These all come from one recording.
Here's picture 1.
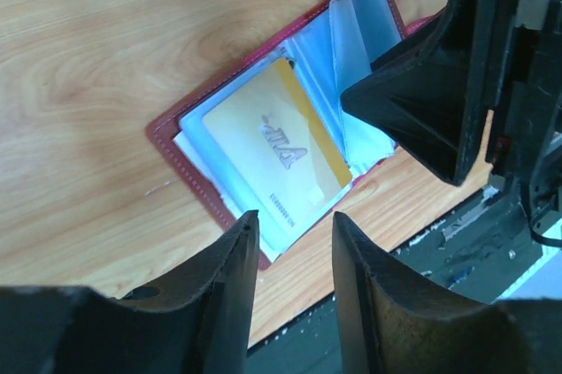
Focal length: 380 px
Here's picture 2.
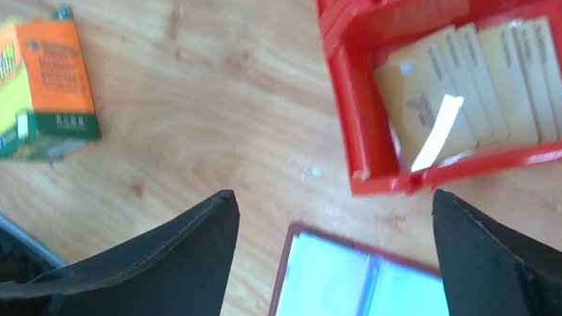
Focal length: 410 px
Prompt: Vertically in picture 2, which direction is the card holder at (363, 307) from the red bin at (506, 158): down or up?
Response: Down

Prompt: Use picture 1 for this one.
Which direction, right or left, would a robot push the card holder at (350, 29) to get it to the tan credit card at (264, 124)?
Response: Left

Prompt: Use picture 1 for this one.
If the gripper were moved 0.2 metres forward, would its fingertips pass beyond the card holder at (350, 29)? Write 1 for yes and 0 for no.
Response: 1

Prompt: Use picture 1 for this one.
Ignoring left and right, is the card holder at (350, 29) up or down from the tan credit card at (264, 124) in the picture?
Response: Up

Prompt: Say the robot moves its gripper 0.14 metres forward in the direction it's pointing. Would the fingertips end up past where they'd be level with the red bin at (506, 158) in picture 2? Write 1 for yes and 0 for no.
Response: 1

